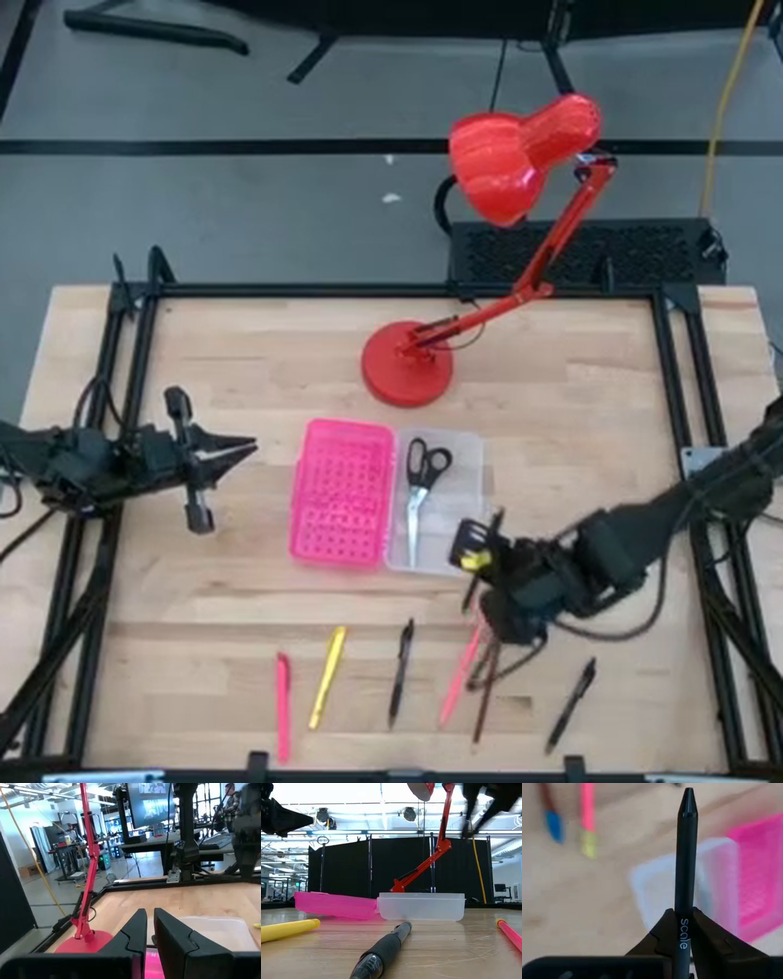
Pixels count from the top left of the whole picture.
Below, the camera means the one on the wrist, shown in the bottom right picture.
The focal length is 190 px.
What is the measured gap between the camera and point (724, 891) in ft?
0.94

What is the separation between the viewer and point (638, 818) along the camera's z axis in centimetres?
19.7

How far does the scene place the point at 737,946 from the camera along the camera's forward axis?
0.06m

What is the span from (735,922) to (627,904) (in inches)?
8.12

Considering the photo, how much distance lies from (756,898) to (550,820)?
1.060ft

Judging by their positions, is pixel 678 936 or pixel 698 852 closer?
pixel 678 936

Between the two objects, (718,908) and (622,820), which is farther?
(718,908)

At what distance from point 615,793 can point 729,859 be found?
0.18 metres

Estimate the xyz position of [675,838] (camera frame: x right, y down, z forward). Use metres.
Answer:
(0.027, -0.051, 0.224)

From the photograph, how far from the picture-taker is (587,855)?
0.19 meters

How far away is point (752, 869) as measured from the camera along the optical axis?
29.2cm

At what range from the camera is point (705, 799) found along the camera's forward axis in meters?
0.22

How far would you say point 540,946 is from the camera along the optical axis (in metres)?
0.20

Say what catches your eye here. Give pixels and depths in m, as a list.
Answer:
- upright black pen (684, 866): 0.083 m

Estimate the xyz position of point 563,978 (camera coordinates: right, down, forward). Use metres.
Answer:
(-0.017, 0.018, 0.036)

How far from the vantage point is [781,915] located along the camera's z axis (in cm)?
33.6

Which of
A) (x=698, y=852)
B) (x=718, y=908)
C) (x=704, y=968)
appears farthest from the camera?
(x=718, y=908)

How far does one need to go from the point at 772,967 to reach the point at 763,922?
0.36 metres
